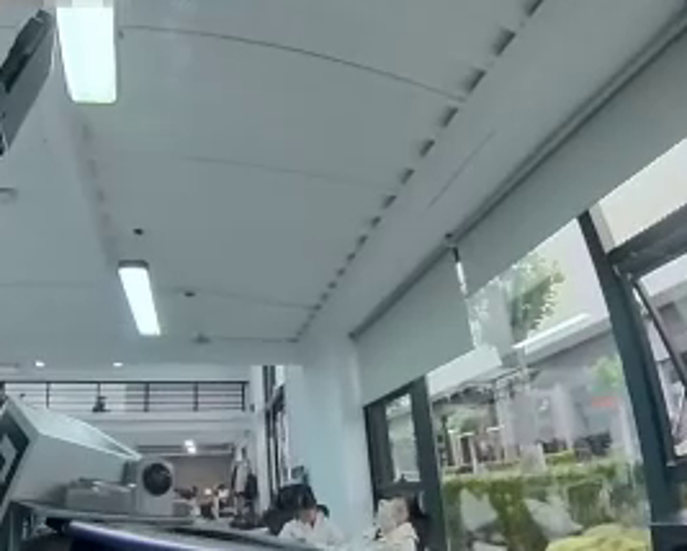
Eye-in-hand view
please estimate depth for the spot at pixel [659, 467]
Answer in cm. 103.1cm
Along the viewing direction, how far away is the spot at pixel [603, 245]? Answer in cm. 145.7cm
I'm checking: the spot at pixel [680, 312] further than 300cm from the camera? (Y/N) N
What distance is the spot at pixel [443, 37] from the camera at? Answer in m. 1.623m
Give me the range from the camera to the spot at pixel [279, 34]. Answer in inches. 61.2in
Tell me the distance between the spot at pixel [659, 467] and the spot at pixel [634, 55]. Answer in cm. 159.6cm
